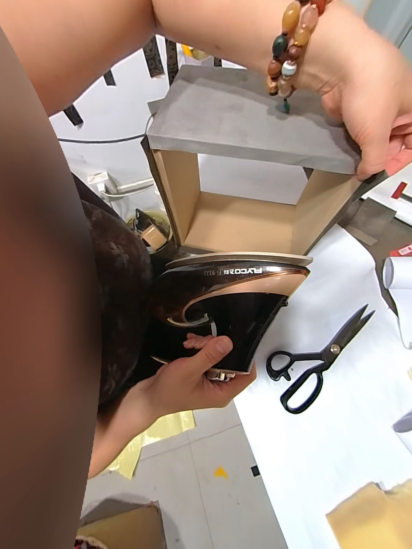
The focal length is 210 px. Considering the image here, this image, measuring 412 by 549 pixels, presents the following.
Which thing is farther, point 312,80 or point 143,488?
point 143,488

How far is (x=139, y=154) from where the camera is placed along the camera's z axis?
0.858m

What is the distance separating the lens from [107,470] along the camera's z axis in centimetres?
90.3

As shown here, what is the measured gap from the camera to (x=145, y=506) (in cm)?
85.0

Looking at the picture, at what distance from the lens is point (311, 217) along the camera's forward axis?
364mm

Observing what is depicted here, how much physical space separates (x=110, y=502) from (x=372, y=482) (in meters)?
1.053

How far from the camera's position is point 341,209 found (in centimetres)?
28.4

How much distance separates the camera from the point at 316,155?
23.1 centimetres

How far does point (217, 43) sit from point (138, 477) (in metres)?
1.393

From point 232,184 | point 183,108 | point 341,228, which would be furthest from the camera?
point 232,184

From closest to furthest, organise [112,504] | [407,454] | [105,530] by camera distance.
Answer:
1. [407,454]
2. [105,530]
3. [112,504]

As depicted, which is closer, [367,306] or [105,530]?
[367,306]

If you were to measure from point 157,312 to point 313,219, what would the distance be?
302mm

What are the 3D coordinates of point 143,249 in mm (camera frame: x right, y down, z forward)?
(-96, -38, 320)

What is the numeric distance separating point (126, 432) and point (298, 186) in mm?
582

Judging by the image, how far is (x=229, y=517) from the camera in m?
0.836

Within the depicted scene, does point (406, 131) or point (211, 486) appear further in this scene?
point (211, 486)

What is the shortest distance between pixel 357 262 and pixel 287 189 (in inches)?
9.36

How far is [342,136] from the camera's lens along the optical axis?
0.239m

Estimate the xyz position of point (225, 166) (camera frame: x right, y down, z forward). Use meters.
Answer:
(0.051, -0.285, 0.554)

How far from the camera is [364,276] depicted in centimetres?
41.2

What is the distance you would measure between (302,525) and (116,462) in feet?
2.992

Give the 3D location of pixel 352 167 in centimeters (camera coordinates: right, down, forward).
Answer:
(15.8, -11.6, 22.8)
